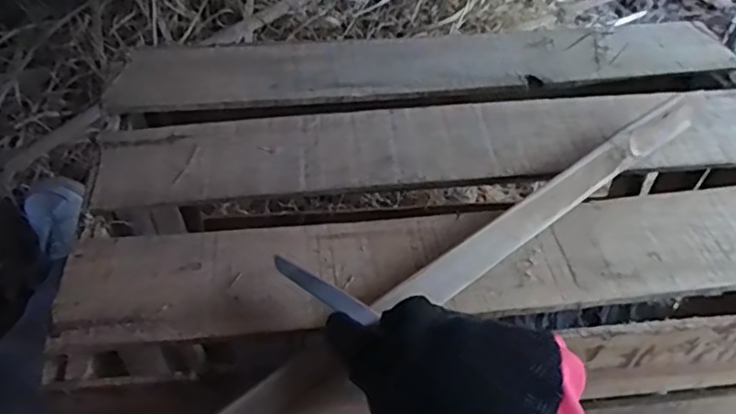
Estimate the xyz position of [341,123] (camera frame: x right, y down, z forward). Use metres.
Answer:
(-0.021, -0.068, 0.521)

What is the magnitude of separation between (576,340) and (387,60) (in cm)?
32.1

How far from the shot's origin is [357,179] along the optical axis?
1.571ft

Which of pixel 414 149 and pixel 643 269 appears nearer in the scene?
pixel 643 269

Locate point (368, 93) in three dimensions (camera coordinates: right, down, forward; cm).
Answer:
(0.1, -9.9, 55.9)

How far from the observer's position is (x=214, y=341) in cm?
38.3

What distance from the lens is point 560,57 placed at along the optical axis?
59.3cm

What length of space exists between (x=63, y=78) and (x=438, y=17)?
0.612 metres

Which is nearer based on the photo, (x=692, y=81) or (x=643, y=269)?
(x=643, y=269)

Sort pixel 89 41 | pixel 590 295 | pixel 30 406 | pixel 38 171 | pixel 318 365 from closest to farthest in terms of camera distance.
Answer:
pixel 318 365, pixel 590 295, pixel 30 406, pixel 38 171, pixel 89 41

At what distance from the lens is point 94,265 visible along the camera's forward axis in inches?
16.80

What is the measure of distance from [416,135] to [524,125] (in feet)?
0.306

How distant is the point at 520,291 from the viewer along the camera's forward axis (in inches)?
16.08

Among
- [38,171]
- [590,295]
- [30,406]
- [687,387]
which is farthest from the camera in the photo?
[38,171]

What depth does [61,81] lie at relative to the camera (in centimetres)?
101.9

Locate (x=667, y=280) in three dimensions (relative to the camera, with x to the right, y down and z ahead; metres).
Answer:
(0.205, 0.051, 0.412)

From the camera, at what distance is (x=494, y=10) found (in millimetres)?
1036

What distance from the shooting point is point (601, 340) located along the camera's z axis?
15.61 inches

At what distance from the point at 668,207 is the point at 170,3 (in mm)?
830

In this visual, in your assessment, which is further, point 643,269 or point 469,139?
point 469,139

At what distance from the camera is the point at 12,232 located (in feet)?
2.888

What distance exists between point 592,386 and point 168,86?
1.423 ft

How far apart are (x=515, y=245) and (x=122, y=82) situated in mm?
381
